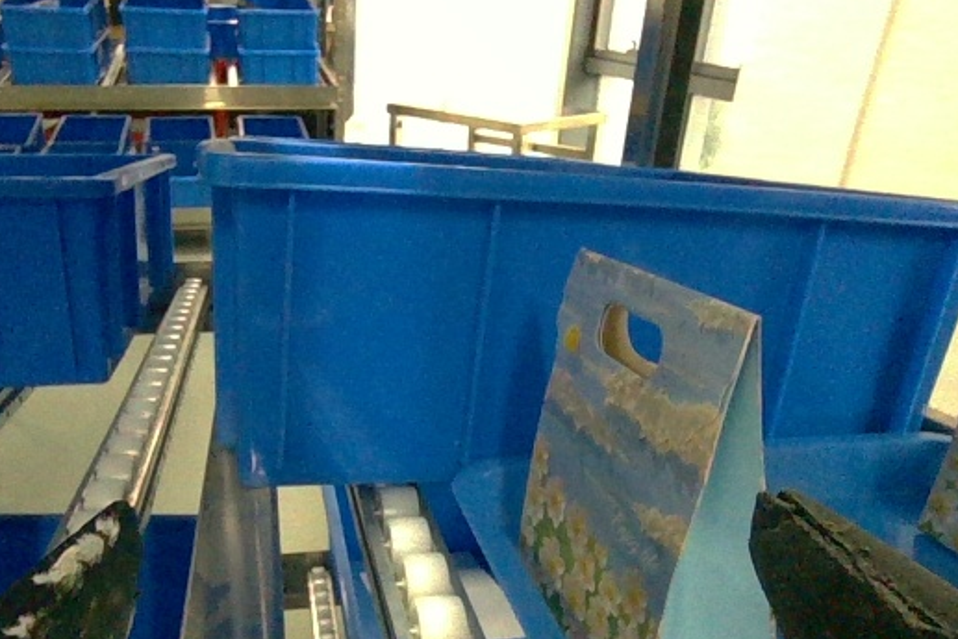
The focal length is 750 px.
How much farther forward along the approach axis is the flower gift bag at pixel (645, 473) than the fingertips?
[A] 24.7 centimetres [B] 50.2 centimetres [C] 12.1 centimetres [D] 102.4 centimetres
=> [C] 12.1 centimetres
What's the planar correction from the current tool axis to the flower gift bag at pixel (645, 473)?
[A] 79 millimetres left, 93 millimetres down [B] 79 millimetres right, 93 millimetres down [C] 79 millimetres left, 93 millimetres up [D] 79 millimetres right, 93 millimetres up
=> [B] 79 millimetres right, 93 millimetres down
